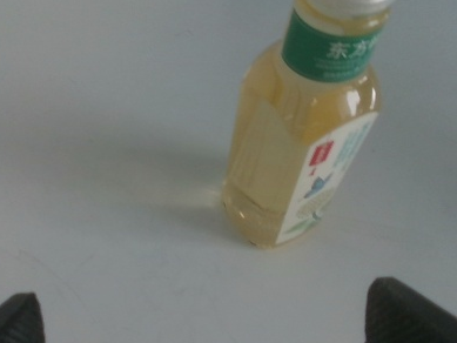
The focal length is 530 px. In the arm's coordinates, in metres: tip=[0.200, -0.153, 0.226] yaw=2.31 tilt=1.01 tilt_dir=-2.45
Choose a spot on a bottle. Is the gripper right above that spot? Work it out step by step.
Bottle: at (307, 112)
Spot straight below the gripper: below the picture
Offset right in the picture ≈ 0.054 m
Offset up in the picture ≈ 0.123 m
Picture right, in the arm's axes = (cos(yaw), sin(yaw)) = (cos(2.31), sin(2.31)) = (-0.674, 0.739)
Picture up, in the arm's axes = (-sin(yaw), cos(yaw)) = (-0.739, -0.674)
Move = offset right * picture right + offset up * picture up = 0.054 * (-0.674, 0.739) + 0.123 * (-0.739, -0.674) = (-0.127, -0.043) m
Target = tip + move = (0.200, -0.153) + (-0.127, -0.043) = (0.073, -0.196) m
Length of the move = sqrt((-0.127)^2 + (-0.043)^2) = 0.134 m
Lined up (within 0.02 m)? 0.134 >= 0.02, so no
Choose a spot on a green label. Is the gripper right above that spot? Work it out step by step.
Green label: at (328, 58)
Spot straight below the gripper: below the picture
Offset right in the picture ≈ 0.056 m
Offset up in the picture ≈ 0.126 m
Picture right, in the arm's axes = (cos(yaw), sin(yaw)) = (cos(2.31), sin(2.31)) = (-0.674, 0.739)
Picture up, in the arm's axes = (-sin(yaw), cos(yaw)) = (-0.739, -0.674)
Move = offset right * picture right + offset up * picture up = 0.056 * (-0.674, 0.739) + 0.126 * (-0.739, -0.674) = (-0.131, -0.044) m
Target = tip + move = (0.200, -0.153) + (-0.131, -0.044) = (0.069, -0.197) m
Length of the move = sqrt((-0.131)^2 + (-0.044)^2) = 0.138 m
Lined up (within 0.02 m)? 0.138 >= 0.02, so no
